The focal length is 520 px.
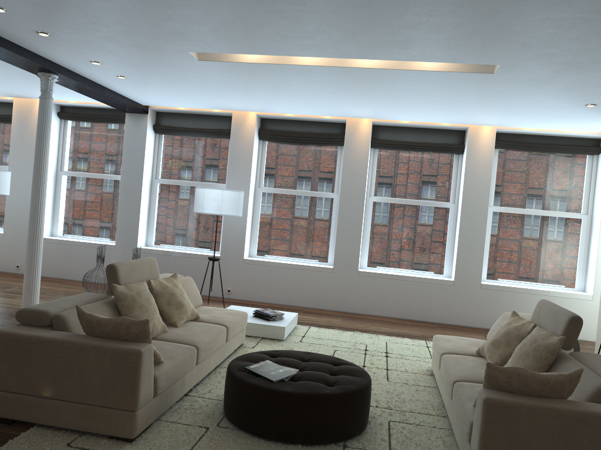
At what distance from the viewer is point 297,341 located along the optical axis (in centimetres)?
596

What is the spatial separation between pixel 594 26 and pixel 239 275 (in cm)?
602

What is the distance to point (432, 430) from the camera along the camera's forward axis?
372 cm

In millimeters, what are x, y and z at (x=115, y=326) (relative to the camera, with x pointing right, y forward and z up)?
(-1140, 3205, -627)

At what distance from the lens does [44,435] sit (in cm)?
312

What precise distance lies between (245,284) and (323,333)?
228cm

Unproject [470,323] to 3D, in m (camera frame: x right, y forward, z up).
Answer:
(2.56, 7.84, -1.48)

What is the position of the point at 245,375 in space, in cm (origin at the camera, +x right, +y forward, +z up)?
(-37, 351, -102)

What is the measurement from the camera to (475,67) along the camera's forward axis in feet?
16.6

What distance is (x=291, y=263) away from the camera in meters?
8.25

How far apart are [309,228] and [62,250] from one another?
4.22m

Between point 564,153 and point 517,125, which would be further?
point 564,153

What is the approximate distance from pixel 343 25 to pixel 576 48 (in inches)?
74.1

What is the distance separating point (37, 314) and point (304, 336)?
3.43 m

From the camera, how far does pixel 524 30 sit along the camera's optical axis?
12.8ft

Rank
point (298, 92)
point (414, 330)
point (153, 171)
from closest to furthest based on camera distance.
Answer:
point (298, 92)
point (414, 330)
point (153, 171)

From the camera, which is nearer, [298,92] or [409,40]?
[409,40]

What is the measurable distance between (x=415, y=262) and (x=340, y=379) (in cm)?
495

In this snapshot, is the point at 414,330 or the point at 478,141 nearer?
the point at 414,330

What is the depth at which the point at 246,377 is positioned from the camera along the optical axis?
349cm

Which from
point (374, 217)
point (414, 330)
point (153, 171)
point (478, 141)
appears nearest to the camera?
point (414, 330)

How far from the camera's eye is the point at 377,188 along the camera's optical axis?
27.5 feet

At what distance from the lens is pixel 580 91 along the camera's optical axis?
5.38 metres
